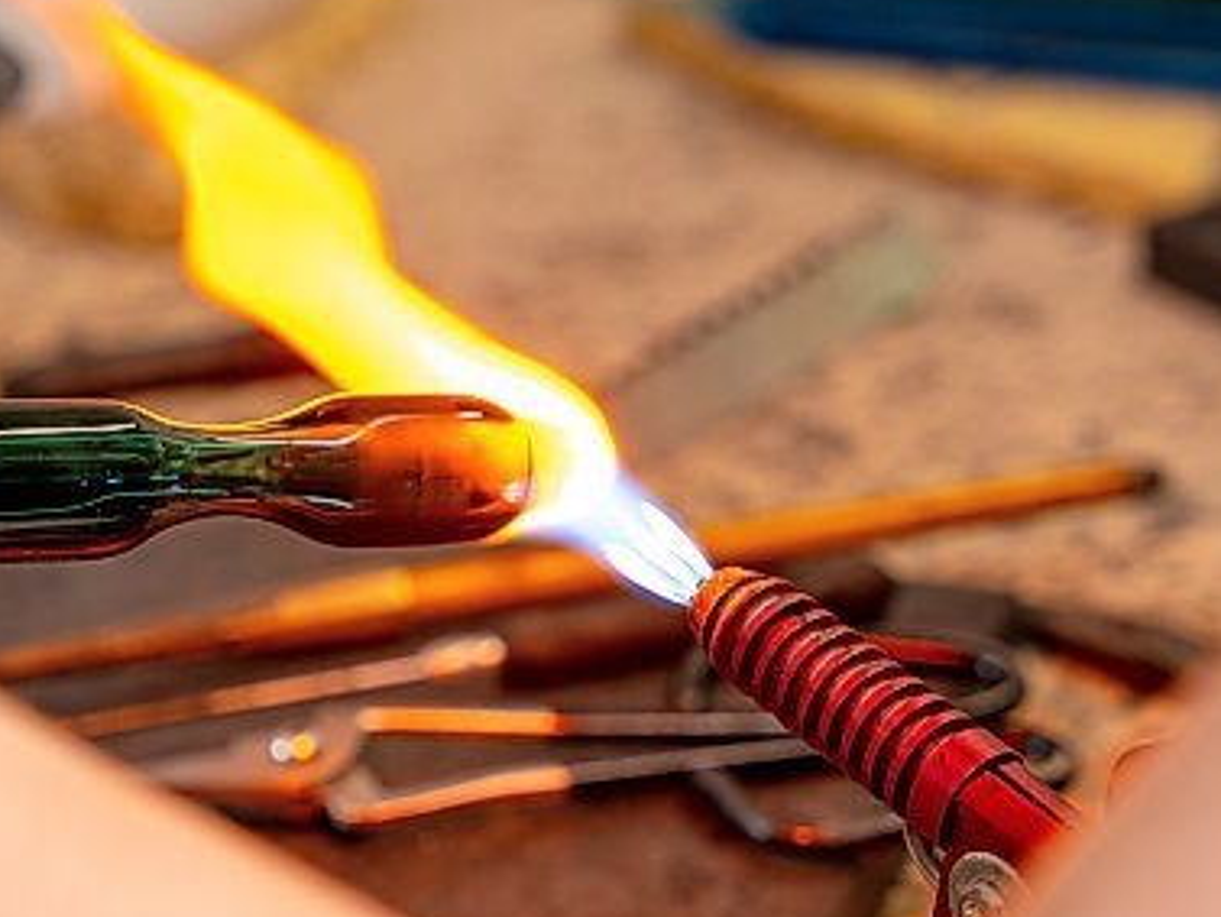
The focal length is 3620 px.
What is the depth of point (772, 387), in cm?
97.9
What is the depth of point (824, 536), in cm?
84.6
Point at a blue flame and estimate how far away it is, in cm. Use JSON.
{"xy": [639, 542], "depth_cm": 54.1}
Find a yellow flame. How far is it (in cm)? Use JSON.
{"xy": [338, 264], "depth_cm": 65.4}
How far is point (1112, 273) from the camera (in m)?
1.064
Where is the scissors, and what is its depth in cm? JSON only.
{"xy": [672, 750], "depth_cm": 74.2}
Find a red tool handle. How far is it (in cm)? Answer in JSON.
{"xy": [872, 717], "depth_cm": 50.6}
